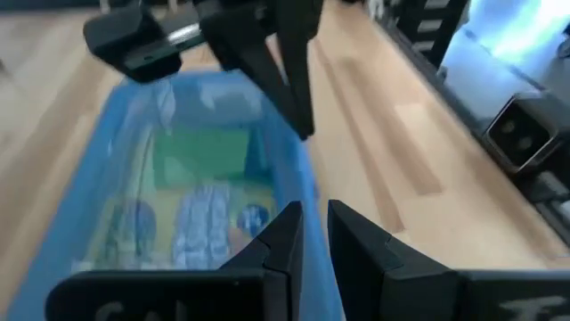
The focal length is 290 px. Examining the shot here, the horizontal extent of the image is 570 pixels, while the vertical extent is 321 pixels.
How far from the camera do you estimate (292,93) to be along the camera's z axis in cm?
15.8

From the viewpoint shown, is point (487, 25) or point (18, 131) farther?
point (487, 25)

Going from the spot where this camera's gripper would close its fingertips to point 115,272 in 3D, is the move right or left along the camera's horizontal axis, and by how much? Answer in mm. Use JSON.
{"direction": "left", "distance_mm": 32}

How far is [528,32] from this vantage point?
233.2 cm

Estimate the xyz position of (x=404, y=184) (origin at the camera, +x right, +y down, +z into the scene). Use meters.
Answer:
(0.088, 0.016, 0.217)

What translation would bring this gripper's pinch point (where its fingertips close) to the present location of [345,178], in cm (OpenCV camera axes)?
(3.4, -0.7, 11.4)

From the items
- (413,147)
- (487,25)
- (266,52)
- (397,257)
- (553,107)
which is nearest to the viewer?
(397,257)

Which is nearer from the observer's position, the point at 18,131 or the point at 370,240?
the point at 370,240

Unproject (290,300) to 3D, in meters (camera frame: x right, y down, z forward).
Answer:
(0.001, 0.029, 0.060)

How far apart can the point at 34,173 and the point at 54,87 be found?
0.137 meters

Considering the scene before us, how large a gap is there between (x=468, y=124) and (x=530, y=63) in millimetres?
2414

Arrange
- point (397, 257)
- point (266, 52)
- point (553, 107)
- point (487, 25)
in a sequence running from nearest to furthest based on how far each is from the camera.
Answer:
point (397, 257), point (266, 52), point (553, 107), point (487, 25)

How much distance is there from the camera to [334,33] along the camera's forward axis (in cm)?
40.8

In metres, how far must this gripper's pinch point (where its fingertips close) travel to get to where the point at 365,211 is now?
0.104

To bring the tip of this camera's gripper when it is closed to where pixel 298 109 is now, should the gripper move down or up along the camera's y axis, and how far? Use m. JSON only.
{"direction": "up", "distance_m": 0.048}

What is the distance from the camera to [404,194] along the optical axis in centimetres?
21.0

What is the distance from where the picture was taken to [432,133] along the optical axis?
0.261 m

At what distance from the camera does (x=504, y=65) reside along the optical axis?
200.2 cm

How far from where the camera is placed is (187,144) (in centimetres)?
24.8

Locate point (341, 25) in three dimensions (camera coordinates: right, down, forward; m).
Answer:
(0.080, -0.205, 0.427)

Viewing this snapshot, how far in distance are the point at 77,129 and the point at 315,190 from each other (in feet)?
0.761

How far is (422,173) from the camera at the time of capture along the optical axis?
0.736 feet

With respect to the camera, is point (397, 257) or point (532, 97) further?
point (532, 97)

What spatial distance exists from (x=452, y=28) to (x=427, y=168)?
517 millimetres

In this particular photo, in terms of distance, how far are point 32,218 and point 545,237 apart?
13.62 inches

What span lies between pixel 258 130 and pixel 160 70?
0.096 meters

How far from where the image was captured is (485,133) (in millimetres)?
238
